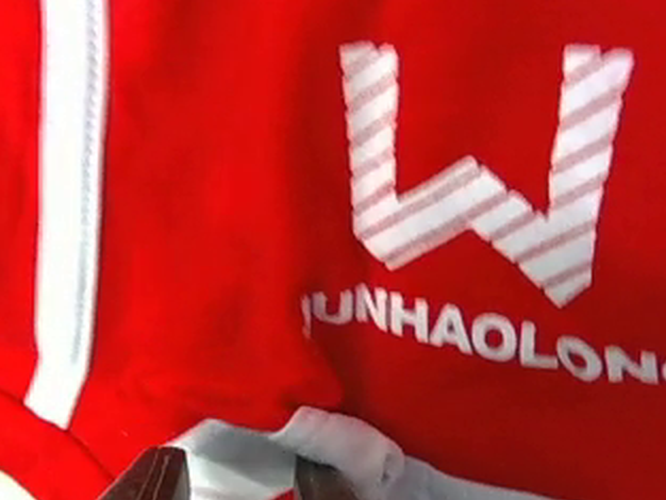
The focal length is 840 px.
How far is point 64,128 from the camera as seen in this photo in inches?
4.98

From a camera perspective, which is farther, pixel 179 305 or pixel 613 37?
pixel 179 305

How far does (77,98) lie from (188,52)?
2.1cm

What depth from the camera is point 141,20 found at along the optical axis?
0.113 m

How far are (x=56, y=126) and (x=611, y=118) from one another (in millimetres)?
79

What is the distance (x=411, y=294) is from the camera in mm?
115

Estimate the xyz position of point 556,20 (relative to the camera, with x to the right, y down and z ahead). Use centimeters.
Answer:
(2.4, -2.4, 9.4)

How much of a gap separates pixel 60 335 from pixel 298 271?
0.054 metres

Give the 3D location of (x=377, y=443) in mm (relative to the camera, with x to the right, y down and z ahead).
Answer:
(7, 30, 127)

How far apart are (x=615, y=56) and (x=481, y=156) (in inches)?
0.73

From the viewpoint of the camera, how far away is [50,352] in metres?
0.152

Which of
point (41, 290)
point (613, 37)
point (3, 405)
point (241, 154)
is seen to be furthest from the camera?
point (3, 405)

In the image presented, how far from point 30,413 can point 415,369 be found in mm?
89

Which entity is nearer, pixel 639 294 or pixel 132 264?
pixel 639 294

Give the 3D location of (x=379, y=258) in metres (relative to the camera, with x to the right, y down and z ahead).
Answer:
(0.006, 0.001, 0.116)

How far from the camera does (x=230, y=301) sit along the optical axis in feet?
0.418

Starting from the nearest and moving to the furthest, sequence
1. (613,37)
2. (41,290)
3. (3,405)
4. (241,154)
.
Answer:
(613,37)
(241,154)
(41,290)
(3,405)

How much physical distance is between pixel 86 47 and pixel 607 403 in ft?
0.282

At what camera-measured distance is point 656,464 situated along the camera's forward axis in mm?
111

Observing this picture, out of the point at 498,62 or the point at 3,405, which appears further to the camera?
the point at 3,405

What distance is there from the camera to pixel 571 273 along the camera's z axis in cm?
10.4

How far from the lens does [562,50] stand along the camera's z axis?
0.312 ft

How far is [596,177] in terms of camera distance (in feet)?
0.321
